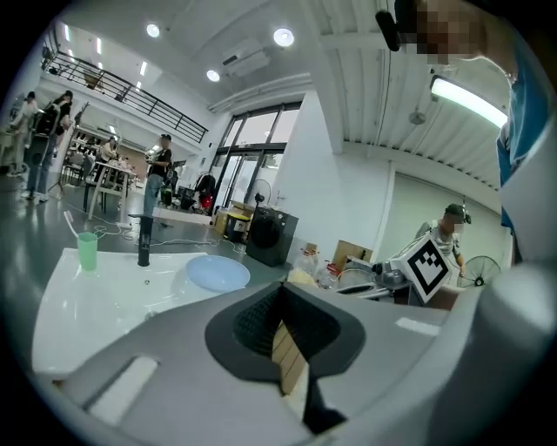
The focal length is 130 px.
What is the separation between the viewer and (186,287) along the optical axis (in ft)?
1.16

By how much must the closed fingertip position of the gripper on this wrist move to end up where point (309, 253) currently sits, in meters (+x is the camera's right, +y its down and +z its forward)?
(0.407, 0.440, 1.693)

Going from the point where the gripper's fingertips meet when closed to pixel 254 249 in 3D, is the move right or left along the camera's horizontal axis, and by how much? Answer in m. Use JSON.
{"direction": "left", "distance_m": 0.422}

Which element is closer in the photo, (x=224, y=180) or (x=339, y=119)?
(x=339, y=119)

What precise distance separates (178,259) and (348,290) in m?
0.61

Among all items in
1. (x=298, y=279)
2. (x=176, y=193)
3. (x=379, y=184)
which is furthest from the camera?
(x=176, y=193)

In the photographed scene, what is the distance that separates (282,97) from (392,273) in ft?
16.88

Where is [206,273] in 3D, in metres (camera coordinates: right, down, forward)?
(-0.284, 0.213, 0.449)

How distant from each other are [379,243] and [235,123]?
6332 mm

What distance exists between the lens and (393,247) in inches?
71.92

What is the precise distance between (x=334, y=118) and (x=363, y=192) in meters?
1.33

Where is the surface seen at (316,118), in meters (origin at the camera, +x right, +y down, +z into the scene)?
(0.883, -2.464, 2.685)

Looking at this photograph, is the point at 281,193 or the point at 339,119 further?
the point at 281,193

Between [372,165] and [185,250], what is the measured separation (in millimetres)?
3324

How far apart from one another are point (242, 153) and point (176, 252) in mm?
3769

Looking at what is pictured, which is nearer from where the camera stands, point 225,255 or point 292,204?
point 225,255

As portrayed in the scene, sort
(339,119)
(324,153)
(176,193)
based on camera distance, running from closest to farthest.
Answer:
(339,119) < (324,153) < (176,193)

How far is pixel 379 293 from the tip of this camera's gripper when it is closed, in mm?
142

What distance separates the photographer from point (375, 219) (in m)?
1.97

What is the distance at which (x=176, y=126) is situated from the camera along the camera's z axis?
3.79m

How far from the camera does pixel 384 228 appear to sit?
6.133 ft

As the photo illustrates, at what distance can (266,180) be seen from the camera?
11.404 feet

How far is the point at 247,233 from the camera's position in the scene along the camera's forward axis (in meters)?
2.76

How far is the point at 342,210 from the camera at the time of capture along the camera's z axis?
2255mm

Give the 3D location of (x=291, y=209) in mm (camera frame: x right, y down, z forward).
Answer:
(247, -199, 2704)

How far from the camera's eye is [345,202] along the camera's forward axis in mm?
2247

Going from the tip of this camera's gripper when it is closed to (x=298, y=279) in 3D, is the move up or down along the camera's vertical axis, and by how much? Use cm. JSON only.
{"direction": "down", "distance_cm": 3.0}
